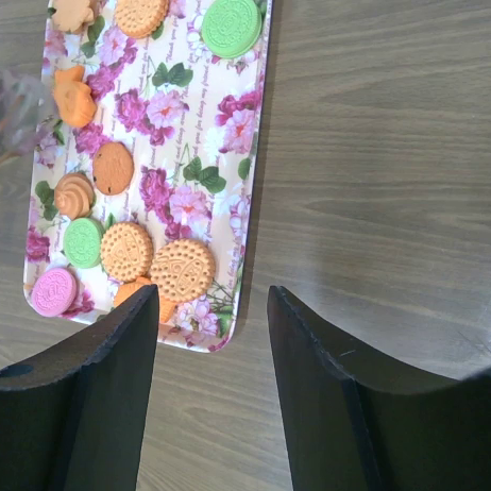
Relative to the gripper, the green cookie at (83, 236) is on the left.
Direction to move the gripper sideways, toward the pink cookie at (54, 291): left.
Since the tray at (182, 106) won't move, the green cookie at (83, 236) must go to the right in the image to meet it.
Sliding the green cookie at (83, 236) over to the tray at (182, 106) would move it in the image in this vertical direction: up.
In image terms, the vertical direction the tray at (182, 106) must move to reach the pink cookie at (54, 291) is down.
